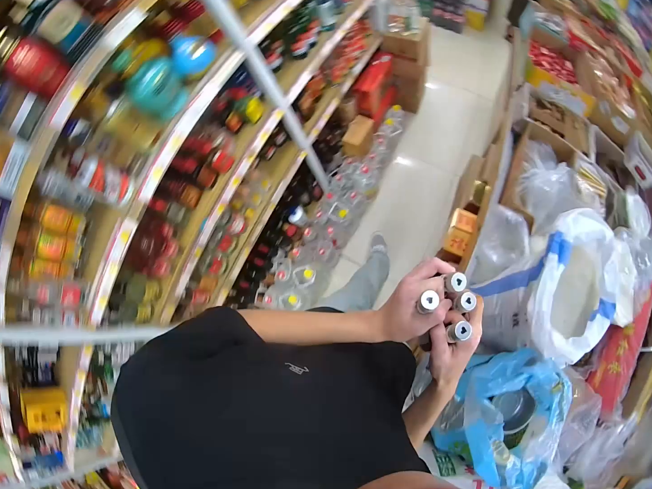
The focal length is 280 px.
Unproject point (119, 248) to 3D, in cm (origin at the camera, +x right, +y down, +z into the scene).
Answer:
(-50.5, 0.8, 54.5)

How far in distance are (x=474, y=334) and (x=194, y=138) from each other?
88.0 cm

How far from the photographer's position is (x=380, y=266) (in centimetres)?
139.7

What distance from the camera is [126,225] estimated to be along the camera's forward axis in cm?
54.8

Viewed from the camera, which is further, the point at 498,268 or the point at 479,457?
the point at 498,268

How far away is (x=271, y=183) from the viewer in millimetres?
1151

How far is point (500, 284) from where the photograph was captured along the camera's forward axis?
0.638m

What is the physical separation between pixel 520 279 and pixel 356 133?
1.212m

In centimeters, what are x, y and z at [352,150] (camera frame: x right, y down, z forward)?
(15.7, -53.9, 154.3)

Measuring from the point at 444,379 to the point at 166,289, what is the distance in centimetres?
84.7

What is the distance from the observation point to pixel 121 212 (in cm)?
53.5

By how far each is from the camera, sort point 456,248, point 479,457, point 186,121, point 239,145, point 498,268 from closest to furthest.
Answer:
point 479,457 < point 186,121 < point 498,268 < point 239,145 < point 456,248

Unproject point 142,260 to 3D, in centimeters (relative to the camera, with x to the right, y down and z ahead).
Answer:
(-57.5, 4.9, 73.4)

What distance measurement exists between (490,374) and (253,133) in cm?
98.2

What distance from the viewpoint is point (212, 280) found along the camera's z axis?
1.055m

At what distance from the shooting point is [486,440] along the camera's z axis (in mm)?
381

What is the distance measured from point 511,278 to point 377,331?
0.442 m

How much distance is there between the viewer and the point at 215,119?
78.2cm

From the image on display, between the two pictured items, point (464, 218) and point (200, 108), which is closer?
point (200, 108)

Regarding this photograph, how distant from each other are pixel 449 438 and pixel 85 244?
1101 millimetres

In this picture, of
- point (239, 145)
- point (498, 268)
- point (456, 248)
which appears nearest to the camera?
point (498, 268)

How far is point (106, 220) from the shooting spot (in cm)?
53.7
